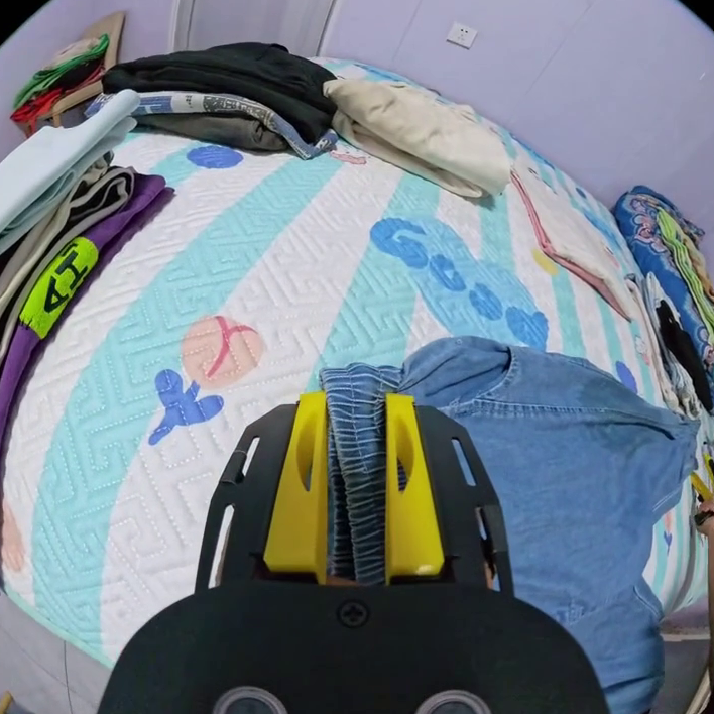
Compare the depth of the surface at x=302, y=181 and the surface at x=240, y=358. Which is farther? The surface at x=302, y=181
How far apart are the surface at x=302, y=181 and the surface at x=233, y=357 in real space, point to point, in millimeters? 296 mm
distance from the surface at x=115, y=340 to the surface at x=122, y=436, in millimeters? 81 mm
Pick the nearer of the surface at x=115, y=340 and the surface at x=263, y=206. The surface at x=115, y=340
What depth does the camera see the surface at x=122, y=436 at, in millimeters? 155 mm
I need to know: is the surface at x=233, y=357 nearer the camera than the surface at x=144, y=520 is? Answer yes or no. No
